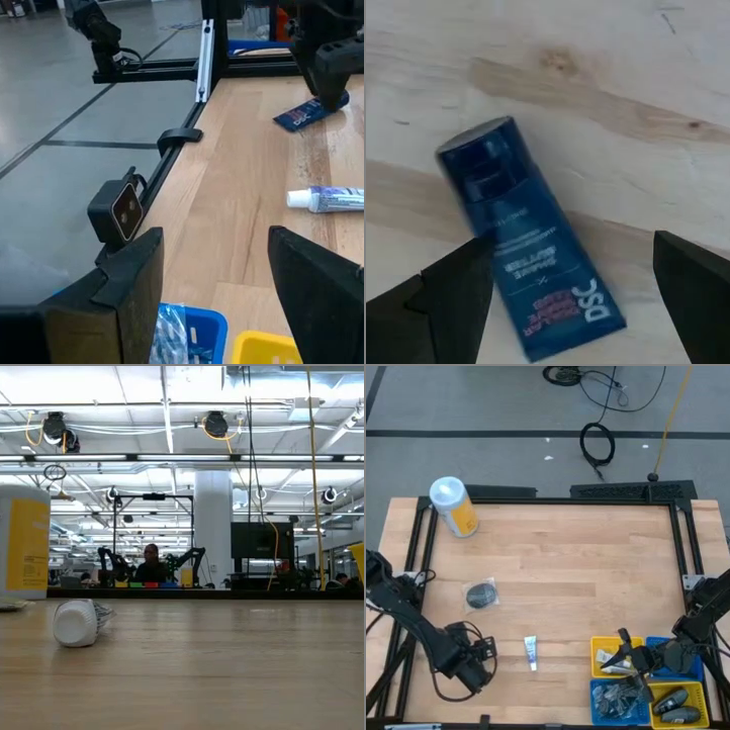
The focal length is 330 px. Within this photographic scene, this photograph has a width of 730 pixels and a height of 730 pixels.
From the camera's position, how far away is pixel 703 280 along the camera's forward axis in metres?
0.08

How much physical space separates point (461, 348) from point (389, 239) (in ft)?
0.26

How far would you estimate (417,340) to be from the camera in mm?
55

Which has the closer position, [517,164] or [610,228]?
[517,164]

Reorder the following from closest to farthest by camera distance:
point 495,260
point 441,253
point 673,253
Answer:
point 673,253, point 495,260, point 441,253

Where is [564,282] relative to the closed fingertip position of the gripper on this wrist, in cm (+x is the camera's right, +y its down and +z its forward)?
(-0.2, 1.9, 1.7)

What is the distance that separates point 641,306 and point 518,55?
4.66 inches

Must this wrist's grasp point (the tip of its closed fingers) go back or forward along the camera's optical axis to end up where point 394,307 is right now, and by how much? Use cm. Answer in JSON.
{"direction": "back", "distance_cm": 5.0}

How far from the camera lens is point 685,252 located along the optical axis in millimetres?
87

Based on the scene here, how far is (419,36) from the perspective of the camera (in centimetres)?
11.9

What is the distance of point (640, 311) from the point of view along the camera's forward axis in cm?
14.7

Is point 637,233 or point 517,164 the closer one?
point 517,164

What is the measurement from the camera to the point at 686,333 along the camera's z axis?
8.7cm

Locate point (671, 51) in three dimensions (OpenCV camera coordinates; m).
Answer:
(0.046, -0.048, 0.122)

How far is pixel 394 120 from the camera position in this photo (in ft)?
0.41

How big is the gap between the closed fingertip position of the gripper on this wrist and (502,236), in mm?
24

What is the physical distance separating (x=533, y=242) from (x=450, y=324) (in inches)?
1.99

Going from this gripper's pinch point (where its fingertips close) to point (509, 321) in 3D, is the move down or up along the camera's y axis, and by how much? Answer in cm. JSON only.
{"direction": "down", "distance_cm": 3.8}

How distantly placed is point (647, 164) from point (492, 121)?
63 millimetres

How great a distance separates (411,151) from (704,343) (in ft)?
0.38

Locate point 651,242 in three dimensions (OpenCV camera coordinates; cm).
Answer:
(4.4, 2.5, 13.9)

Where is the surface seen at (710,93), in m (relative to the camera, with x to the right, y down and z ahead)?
(0.062, -0.034, 0.125)

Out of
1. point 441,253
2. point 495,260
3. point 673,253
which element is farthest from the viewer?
point 441,253

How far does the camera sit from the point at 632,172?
132 millimetres

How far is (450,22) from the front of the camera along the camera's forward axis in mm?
118

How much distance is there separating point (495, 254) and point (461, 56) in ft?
0.24
